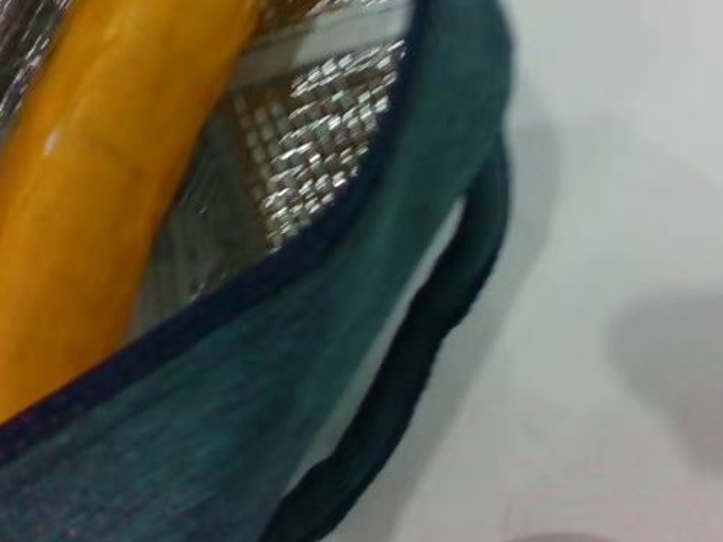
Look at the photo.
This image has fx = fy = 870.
Estimate how far from the lens the long banana at column 90, row 177 is. [meters] Reply in plain English.
Answer:
Looks like 0.196 m.
Estimate how far from the lens the spot at pixel column 584, row 506 is. [meters] Reply in plain English.
Answer:
Looks like 0.241 m.
Estimate how far from the lens the spot at pixel column 662, row 177 is. [meters] Reply in plain English.
Answer:
Looks like 0.276 m.
